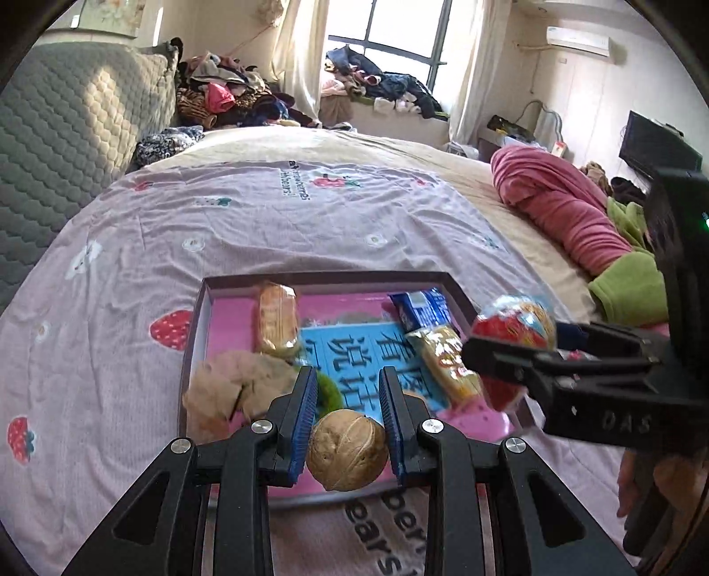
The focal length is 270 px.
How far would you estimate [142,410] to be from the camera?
0.18 m

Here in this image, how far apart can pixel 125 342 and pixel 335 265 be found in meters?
0.27

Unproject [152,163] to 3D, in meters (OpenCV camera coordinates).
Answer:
(-0.720, -0.512, 0.703)

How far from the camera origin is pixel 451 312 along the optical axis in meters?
0.33

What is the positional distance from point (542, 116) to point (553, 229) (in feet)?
10.18

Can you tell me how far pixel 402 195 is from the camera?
0.58 metres

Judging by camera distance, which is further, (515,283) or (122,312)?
(515,283)

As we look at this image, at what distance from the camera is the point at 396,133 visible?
2316 mm

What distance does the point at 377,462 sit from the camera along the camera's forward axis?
92mm

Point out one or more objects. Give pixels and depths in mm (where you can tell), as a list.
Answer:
- beige cloth pouch [230, 387]: 159 mm
- green ring [328, 392]
- shallow box [197, 336]: 230 mm
- pink blanket roll [558, 208]: 586 mm
- walnut [346, 449]: 90 mm

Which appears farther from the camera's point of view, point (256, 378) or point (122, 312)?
point (122, 312)

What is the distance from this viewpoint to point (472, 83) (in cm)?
184.4

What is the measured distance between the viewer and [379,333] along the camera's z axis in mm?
294

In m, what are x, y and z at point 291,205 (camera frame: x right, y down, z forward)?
(-0.103, -0.172, 0.452)

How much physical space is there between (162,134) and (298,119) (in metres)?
1.15

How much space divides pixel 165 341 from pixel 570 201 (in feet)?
3.10

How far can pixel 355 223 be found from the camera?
1.444ft

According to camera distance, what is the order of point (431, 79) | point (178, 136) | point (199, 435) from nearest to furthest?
point (199, 435) < point (178, 136) < point (431, 79)
